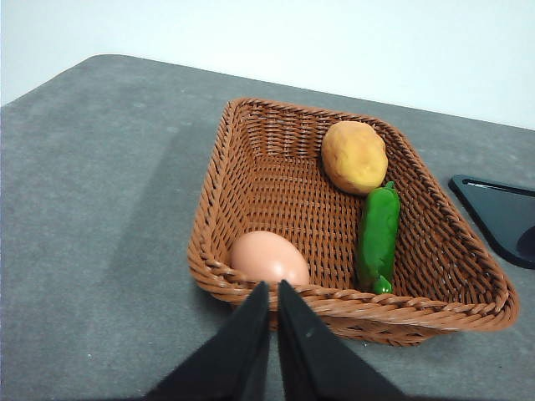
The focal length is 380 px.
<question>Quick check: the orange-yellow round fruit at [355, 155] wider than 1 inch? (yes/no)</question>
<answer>Yes.</answer>
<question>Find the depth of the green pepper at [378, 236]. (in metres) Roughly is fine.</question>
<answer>0.30 metres.</answer>
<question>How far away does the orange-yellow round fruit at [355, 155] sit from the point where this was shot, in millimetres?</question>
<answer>367 millimetres.</answer>
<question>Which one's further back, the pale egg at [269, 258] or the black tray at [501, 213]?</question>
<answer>The black tray.</answer>
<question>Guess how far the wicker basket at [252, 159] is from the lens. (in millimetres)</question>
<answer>412 millimetres.</answer>
